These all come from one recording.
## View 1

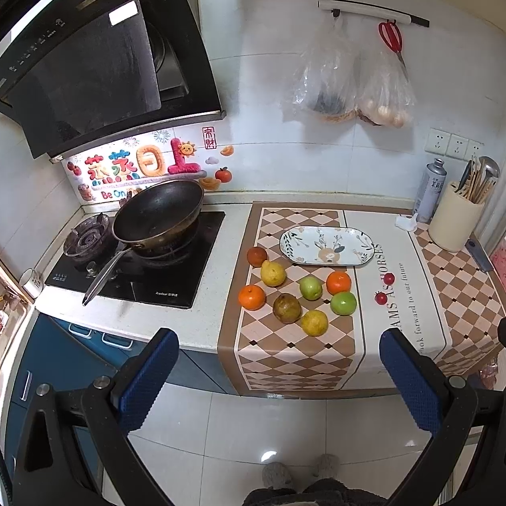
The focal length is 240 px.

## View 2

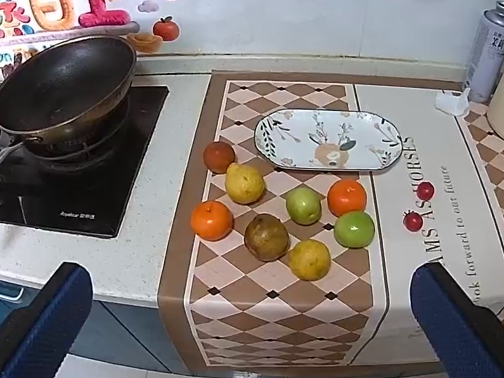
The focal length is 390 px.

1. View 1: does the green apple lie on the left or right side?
right
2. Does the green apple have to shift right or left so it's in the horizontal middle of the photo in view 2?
left
